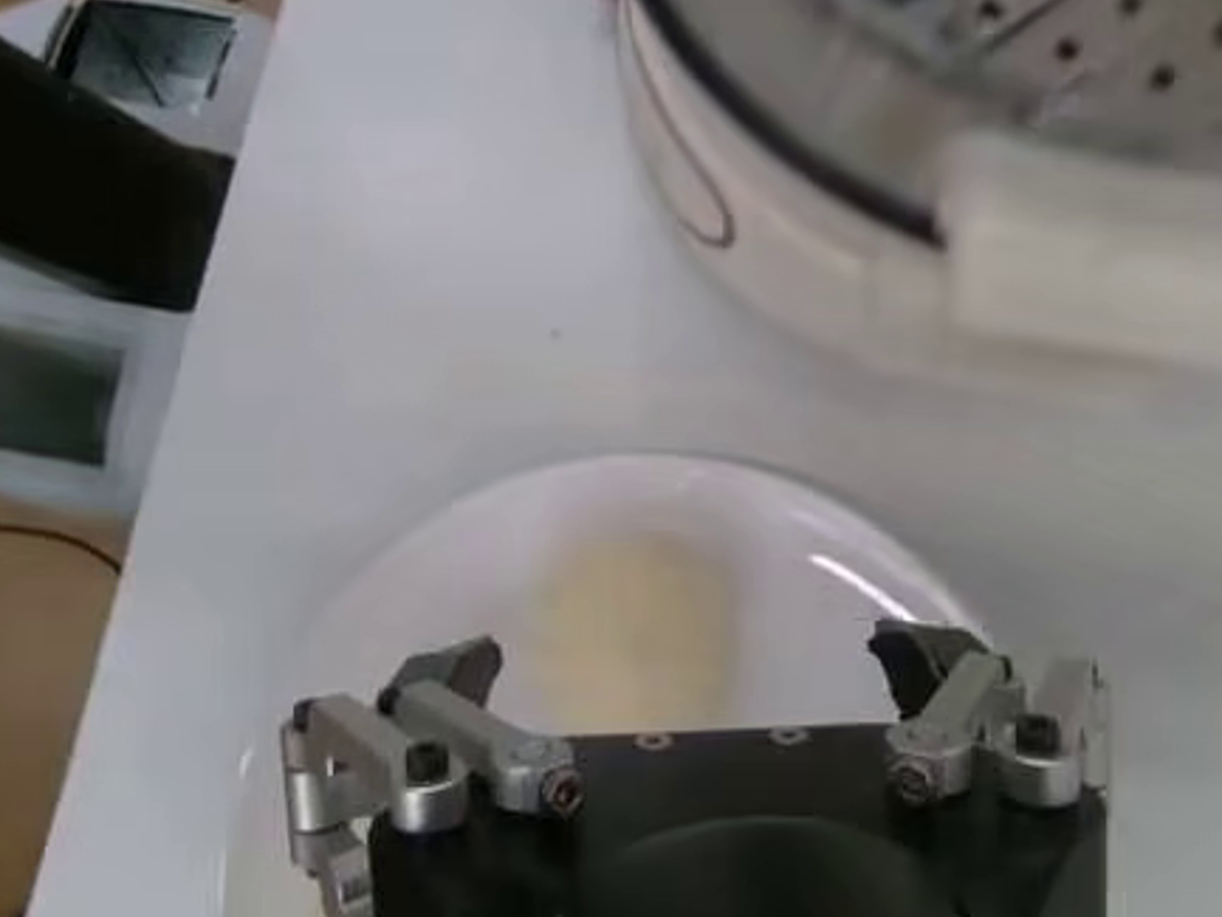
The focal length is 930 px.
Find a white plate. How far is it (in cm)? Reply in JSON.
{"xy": [822, 574], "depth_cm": 36.7}
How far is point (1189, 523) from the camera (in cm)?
39.1
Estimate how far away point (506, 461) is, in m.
0.39
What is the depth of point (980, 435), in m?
0.40
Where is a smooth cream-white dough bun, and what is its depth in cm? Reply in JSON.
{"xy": [636, 608], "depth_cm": 36.7}
